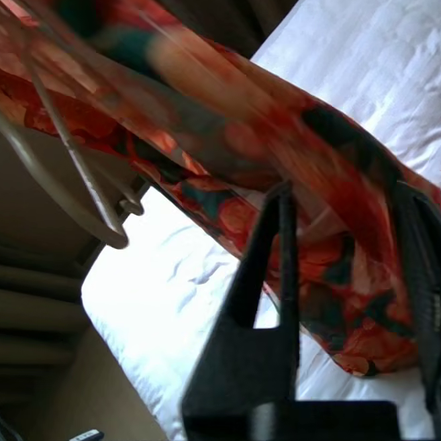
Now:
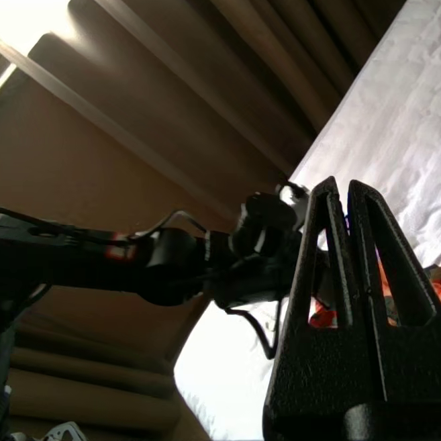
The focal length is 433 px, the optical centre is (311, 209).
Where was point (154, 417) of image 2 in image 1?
[64, 321]
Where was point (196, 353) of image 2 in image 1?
[107, 274]
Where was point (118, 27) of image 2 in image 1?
out of view
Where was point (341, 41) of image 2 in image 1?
out of view
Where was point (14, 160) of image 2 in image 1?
out of view
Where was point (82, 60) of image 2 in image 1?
out of view
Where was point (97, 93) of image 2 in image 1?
out of view
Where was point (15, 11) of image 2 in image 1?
out of view
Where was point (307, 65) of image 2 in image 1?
out of view
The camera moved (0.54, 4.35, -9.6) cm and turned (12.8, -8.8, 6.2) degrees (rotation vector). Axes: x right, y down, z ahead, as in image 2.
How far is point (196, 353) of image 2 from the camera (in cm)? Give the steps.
In image 1: (107, 274)
Lens distortion: small
Corrected for the turn = (107, 274) rotated by (-12.8, 8.8, -6.2) degrees = (187, 390)
Disparity in y = 390 - 353 = 37 px
Pixels from centre = 390 - 209 = 181 px
Depth = (focal length · move down - pixels from centre · move ahead) / disparity = (433 · 4.35 - 181 · (-9.6)) / 37 = (1883.55 - (-1737.6)) / 37 = 3621.15 / 37 = 97.9 cm
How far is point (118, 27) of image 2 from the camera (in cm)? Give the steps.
In image 1: out of view, so can't triangulate
Depth by eye ≈ 145.4 cm
